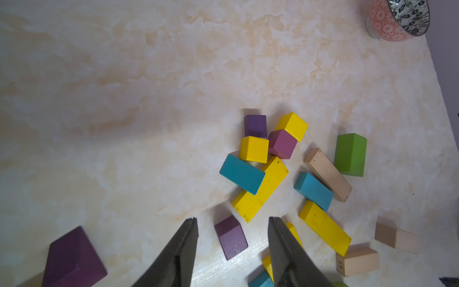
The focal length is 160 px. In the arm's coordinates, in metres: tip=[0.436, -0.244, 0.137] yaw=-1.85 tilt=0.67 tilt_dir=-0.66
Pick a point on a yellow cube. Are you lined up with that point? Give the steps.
Yellow cube: at (254, 146)
Spot straight below the gripper: (205, 192)
Offset right in the image ≈ 0.058 m
Offset up in the image ≈ 0.056 m
Image right, in the arm's axes = (cos(yaw), sin(yaw)) = (cos(-1.85), sin(-1.85)) = (-0.276, -0.961)
Image up, in the arm's axes = (-sin(yaw), cos(yaw)) = (0.961, -0.276)
Move = offset right × image right + offset up × image up = 0.058 × (-0.276, -0.961) + 0.056 × (0.961, -0.276) = (0.038, -0.071) m
Goal = tip + move = (0.436, -0.244) + (0.038, -0.071) = (0.474, -0.315) m
Length of the move = √(0.038² + (-0.071)²) = 0.081 m
Lined up (within 0.02 m)? 0.081 ≥ 0.02, so no
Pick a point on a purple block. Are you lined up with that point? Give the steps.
Purple block: at (74, 268)
Spot straight below the gripper: (205, 192)
Offset right in the image ≈ -0.119 m
Offset up in the image ≈ -0.052 m
Image right, in the arm's axes = (cos(yaw), sin(yaw)) = (cos(-1.85), sin(-1.85)) = (-0.276, -0.961)
Image up, in the arm's axes = (-sin(yaw), cos(yaw)) = (0.961, -0.276)
Move = offset right × image right + offset up × image up = -0.119 × (-0.276, -0.961) + (-0.052) × (0.961, -0.276) = (-0.017, 0.129) m
Goal = tip + move = (0.436, -0.244) + (-0.017, 0.129) = (0.419, -0.115) m
Length of the move = √((-0.017)² + 0.129²) = 0.130 m
Lined up (within 0.02 m)? 0.130 ≥ 0.02, so no
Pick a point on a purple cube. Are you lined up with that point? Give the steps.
Purple cube: at (254, 121)
Spot straight below the gripper: (205, 192)
Offset right in the image ≈ 0.064 m
Offset up in the image ≈ 0.091 m
Image right, in the arm's axes = (cos(yaw), sin(yaw)) = (cos(-1.85), sin(-1.85)) = (-0.276, -0.961)
Image up, in the arm's axes = (-sin(yaw), cos(yaw)) = (0.961, -0.276)
Move = offset right × image right + offset up × image up = 0.064 × (-0.276, -0.961) + 0.091 × (0.961, -0.276) = (0.070, -0.087) m
Goal = tip + move = (0.436, -0.244) + (0.070, -0.087) = (0.506, -0.331) m
Length of the move = √(0.070² + (-0.087)²) = 0.112 m
Lined up (within 0.02 m)? 0.112 ≥ 0.02, so no
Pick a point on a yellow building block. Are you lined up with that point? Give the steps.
Yellow building block: at (313, 215)
Spot straight below the gripper: (205, 192)
Offset right in the image ≈ 0.159 m
Offset up in the image ≈ -0.037 m
Image right, in the arm's axes = (cos(yaw), sin(yaw)) = (cos(-1.85), sin(-1.85)) = (-0.276, -0.961)
Image up, in the arm's axes = (-sin(yaw), cos(yaw)) = (0.961, -0.276)
Move = offset right × image right + offset up × image up = 0.159 × (-0.276, -0.961) + (-0.037) × (0.961, -0.276) = (-0.079, -0.143) m
Goal = tip + move = (0.436, -0.244) + (-0.079, -0.143) = (0.357, -0.387) m
Length of the move = √((-0.079)² + (-0.143)²) = 0.163 m
Lined up (within 0.02 m)? 0.163 ≥ 0.02, so no
